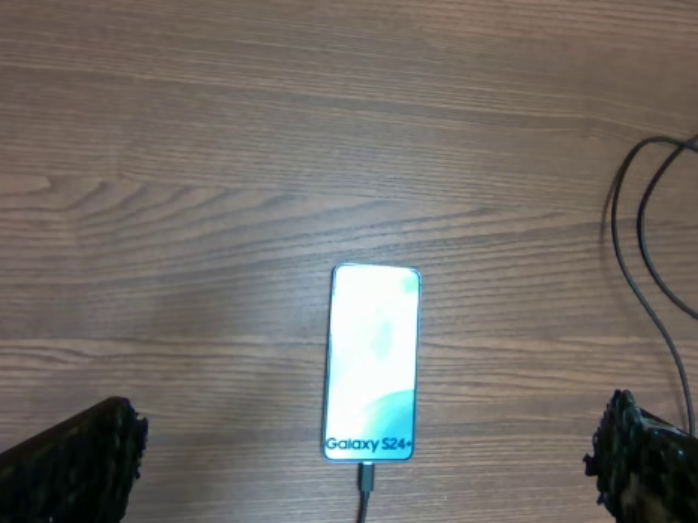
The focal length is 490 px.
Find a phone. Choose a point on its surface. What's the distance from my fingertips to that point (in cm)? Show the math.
Where the fingertips would meet: at (371, 427), depth ≈ 9.5 cm
Phone: at (377, 290), depth ≈ 41.1 cm
Forward = object depth − fingertip depth = 41.1 − 9.5 = 31.6 cm
Right of the fingertips ≈ 0.2 cm
Down from the fingertips ≈ -0.4 cm
Straight-line distance = √(forward² + right² + down²) = √(31.6² + 0.2² + (-0.4)²) = 31.6 cm
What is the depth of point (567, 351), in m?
0.453
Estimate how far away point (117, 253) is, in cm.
37.6
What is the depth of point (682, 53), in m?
0.539
